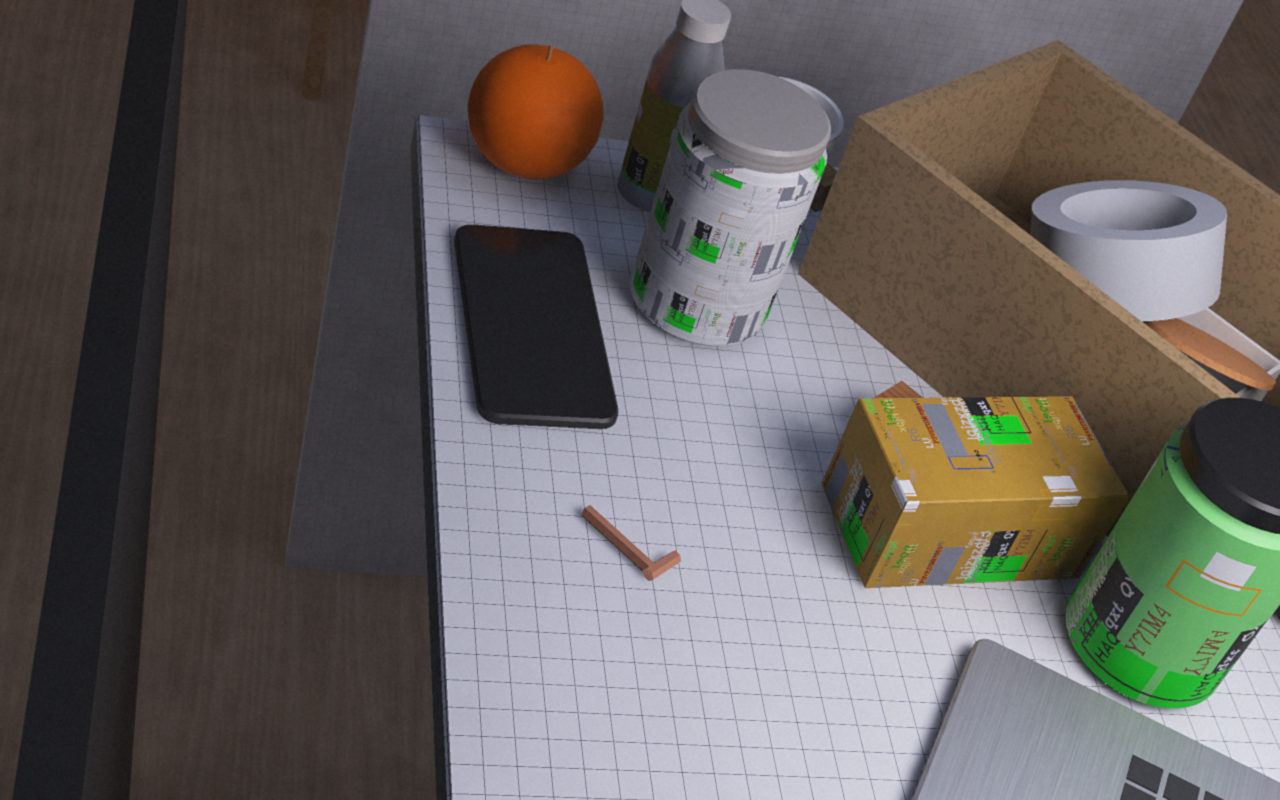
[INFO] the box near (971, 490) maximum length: 6.1 inches
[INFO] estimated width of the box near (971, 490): 3.8 inches
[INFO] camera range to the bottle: 41.7 inches
